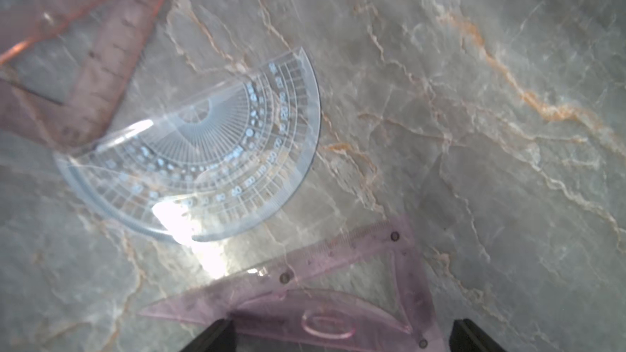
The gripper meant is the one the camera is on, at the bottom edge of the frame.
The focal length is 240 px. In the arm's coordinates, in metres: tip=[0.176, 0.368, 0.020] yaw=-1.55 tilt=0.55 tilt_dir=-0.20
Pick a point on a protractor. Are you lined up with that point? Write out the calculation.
Protractor: pixel (198, 151)
Where the gripper would land: (338, 324)
Error right in the image ≈ -0.061 m
Error up in the image ≈ 0.069 m
Image right, in the arm's axes = (cos(yaw), sin(yaw)) = (cos(-1.55), sin(-1.55)) = (0.021, -1.000)
Image up, in the arm's axes = (-sin(yaw), cos(yaw)) = (1.000, 0.021)
Move = error right × image right + error up × image up = -0.061 × (0.021, -1.000) + 0.069 × (1.000, 0.021) = (0.068, 0.062) m
Target = tip + move = (0.176, 0.368) + (0.068, 0.062) = (0.244, 0.430) m
Distance to move = √(0.068² + 0.062²) = 0.092 m
Lined up (within 0.02 m)? 0.092 ≥ 0.02, so no
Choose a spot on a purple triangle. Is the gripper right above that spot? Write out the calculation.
Purple triangle: pixel (330, 287)
Where the gripper would land: (338, 324)
Error right in the image ≈ -0.004 m
Error up in the image ≈ 0.015 m
Image right, in the arm's axes = (cos(yaw), sin(yaw)) = (cos(-1.55), sin(-1.55)) = (0.021, -1.000)
Image up, in the arm's axes = (-sin(yaw), cos(yaw)) = (1.000, 0.021)
Move = error right × image right + error up × image up = -0.004 × (0.021, -1.000) + 0.015 × (1.000, 0.021) = (0.015, 0.004) m
Target = tip + move = (0.176, 0.368) + (0.015, 0.004) = (0.191, 0.372) m
Distance to move = √(0.015² + 0.004²) = 0.016 m
Lined up (within 0.02 m)? 0.016 < 0.02, so yes
